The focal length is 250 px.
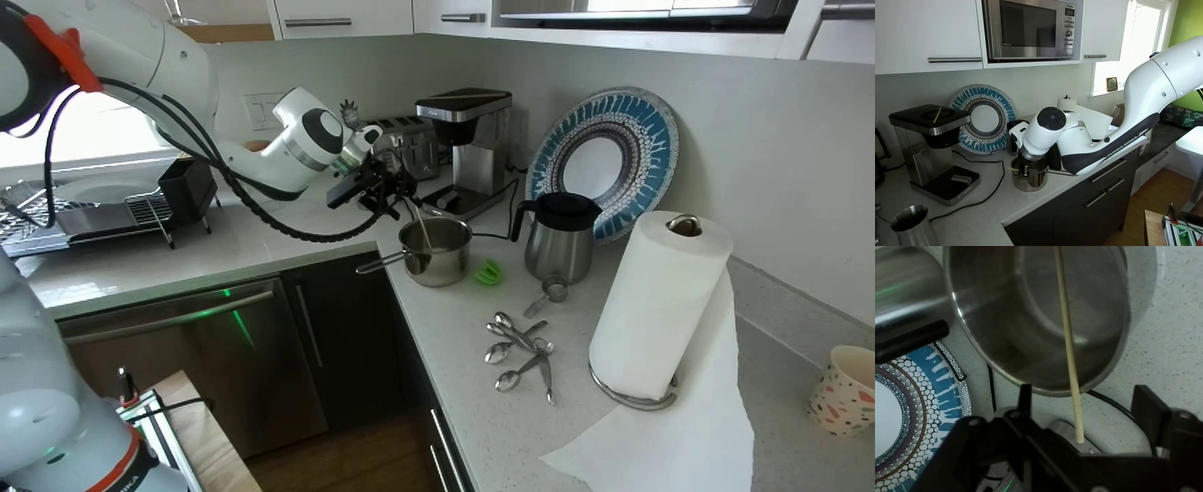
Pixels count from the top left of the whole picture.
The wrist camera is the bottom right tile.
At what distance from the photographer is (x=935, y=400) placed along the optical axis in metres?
0.510

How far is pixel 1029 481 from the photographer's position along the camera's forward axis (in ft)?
0.343

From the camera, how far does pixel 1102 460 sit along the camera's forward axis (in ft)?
0.312

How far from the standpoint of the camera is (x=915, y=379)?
1.632 ft

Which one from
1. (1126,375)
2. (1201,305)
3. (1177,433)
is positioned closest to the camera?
(1177,433)

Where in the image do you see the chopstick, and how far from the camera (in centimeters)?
[1069,338], 21.5 centimeters

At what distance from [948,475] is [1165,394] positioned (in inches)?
10.64

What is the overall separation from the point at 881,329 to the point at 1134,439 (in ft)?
1.212

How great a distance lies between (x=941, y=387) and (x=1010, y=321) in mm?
295

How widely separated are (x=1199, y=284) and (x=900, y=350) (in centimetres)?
33.2

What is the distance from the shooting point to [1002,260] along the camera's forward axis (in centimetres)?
27.3

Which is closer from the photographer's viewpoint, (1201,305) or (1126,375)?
(1201,305)

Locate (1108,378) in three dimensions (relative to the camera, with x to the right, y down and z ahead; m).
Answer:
(0.089, 0.013, 0.322)

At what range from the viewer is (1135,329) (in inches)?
10.67

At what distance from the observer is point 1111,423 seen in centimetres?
35.7

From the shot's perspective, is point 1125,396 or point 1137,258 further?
point 1125,396

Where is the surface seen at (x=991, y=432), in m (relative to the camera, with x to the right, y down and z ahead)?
(-0.022, 0.029, 0.114)

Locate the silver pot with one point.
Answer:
(999,331)

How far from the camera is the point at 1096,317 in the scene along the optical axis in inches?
11.08
